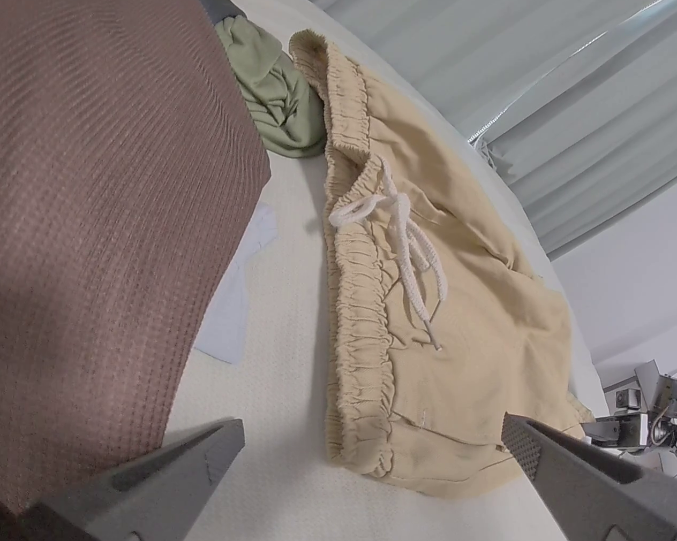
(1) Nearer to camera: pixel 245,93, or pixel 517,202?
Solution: pixel 245,93
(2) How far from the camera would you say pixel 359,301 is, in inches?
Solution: 5.7 in
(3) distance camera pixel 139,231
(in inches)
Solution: 2.9 in
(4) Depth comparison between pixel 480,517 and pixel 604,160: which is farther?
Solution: pixel 604,160
